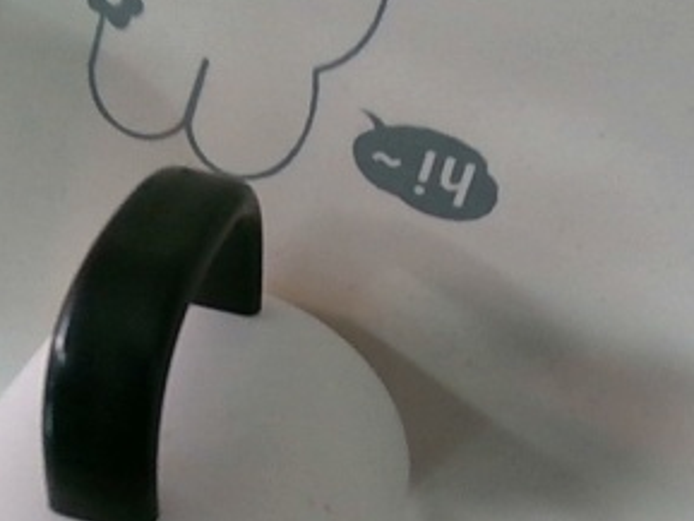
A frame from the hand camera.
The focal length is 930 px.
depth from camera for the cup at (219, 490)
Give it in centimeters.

14 cm

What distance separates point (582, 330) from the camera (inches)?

7 in

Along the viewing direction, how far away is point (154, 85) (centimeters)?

18 cm

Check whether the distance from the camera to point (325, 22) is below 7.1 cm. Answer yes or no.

no

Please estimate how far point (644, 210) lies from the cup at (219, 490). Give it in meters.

0.09 m

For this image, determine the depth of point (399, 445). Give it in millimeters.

191 mm

